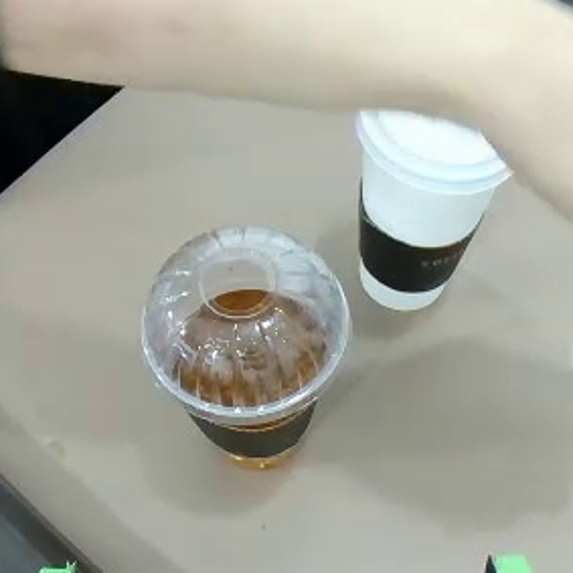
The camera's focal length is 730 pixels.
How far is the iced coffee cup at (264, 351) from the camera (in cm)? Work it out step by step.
Real size ~ 8.5 cm
Edges: (151, 294), (326, 382)
Size in the image = sqrt((326 - 151)**2 + (382 - 294)**2) = 196 px
Distance = focal length * real size / size in the image = 730 * 8.5 / 196 = 31.7 cm
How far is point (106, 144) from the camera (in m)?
0.565
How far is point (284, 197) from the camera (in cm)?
53.5
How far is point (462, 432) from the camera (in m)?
0.453
